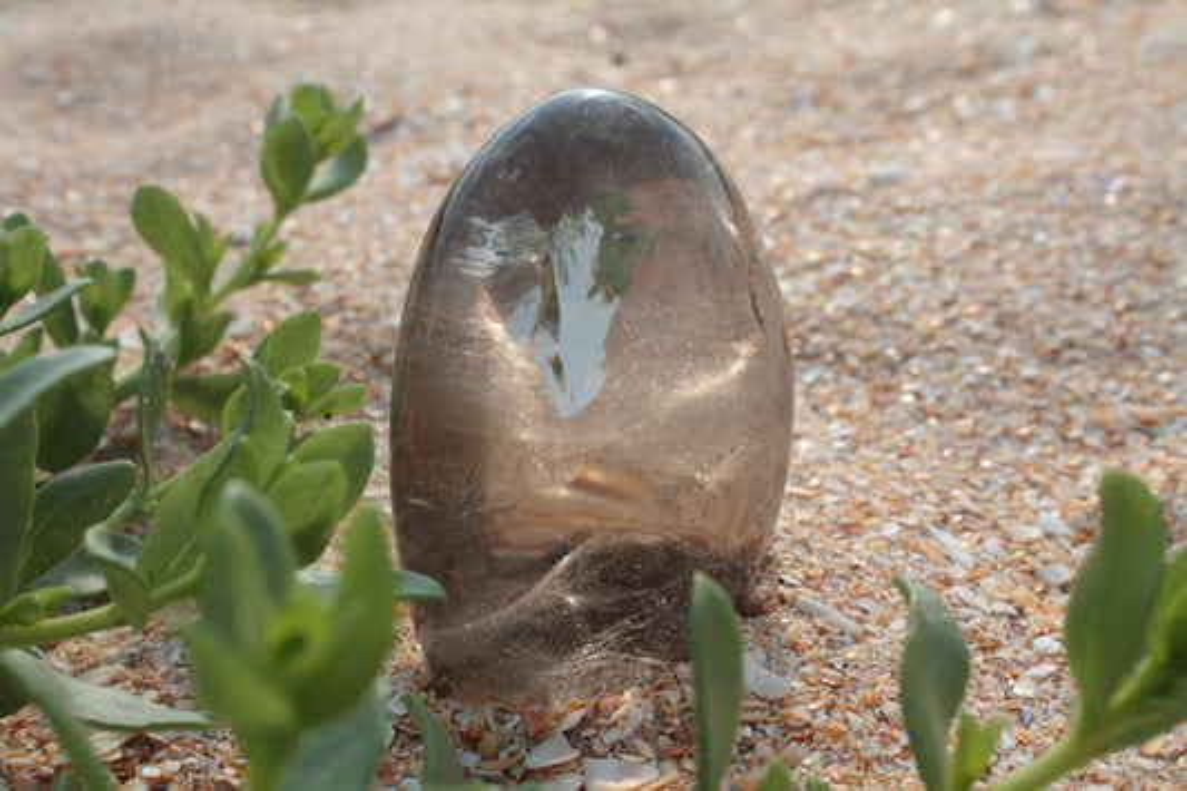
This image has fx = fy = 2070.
Q1. Grasp planning: width of the polished crystal, in mm? Leave out the unit.
A1. 45

Q2. Need depth of the plant stem at 214,299 from the camera. (in mm) Leave out the unit.
A2. 293

Q3. Could you tell me how long the green leaf at 1114,593 is in the real world, in mm? Leave out the unit.
A3. 23

Q4. The green leaf at 1114,593 vs the polished crystal, which is nearer the lens?
A4. green leaf

Q5. What is the true length of the polished crystal, not its size in pixels, in mm? Leave out the unit.
A5. 70

